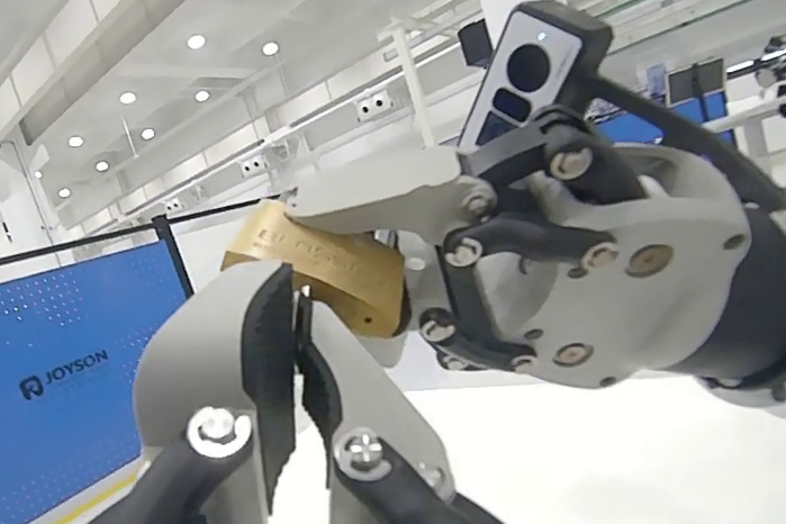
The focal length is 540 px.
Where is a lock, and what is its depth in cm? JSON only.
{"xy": [318, 267], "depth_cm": 14.4}
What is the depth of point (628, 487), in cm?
40.5
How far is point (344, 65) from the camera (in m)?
7.804
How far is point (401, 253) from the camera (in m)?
0.152
